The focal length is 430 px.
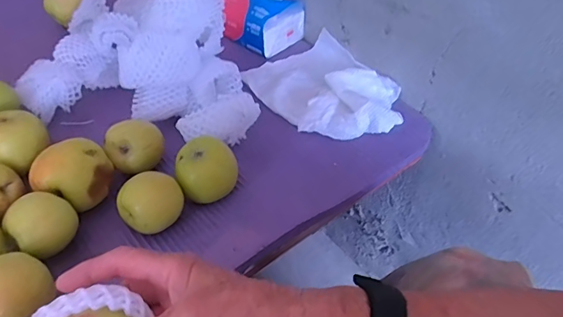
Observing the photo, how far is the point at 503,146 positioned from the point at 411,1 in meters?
0.196

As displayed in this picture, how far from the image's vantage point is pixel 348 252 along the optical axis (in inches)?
34.85

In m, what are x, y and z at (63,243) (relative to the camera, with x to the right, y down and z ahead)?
(-0.199, 0.078, 0.397)

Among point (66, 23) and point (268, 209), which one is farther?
point (66, 23)

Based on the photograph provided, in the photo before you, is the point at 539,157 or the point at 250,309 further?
the point at 539,157

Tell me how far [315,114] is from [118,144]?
23.2 cm

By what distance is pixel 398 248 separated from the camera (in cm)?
74.1

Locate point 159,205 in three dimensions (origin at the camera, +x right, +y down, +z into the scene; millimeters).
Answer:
(-114, 44, 406)

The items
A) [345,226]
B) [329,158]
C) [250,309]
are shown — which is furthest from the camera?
[345,226]

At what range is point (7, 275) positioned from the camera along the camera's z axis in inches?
12.93

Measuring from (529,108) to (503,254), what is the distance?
8.34 inches

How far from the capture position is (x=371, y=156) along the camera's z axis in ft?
1.649

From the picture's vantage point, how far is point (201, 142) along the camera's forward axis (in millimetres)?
441

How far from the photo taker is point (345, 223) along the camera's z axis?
83.8 centimetres

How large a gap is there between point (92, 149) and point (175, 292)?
218mm

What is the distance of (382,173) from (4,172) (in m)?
0.387

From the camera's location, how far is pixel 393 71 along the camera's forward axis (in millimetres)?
569

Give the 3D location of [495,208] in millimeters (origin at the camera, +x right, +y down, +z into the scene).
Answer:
(268, 63, 543)

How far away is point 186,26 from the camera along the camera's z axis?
0.493m

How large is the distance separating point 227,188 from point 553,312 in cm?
29.2

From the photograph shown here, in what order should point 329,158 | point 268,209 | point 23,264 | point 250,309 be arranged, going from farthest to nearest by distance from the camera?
point 329,158 → point 268,209 → point 23,264 → point 250,309

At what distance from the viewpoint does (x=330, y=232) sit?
2.959ft

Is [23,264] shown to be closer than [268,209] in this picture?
Yes
